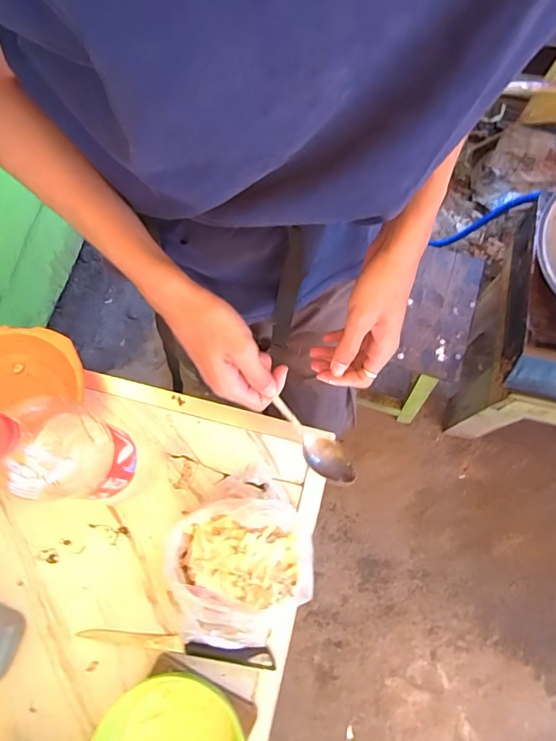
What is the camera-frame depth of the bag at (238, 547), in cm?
54.4
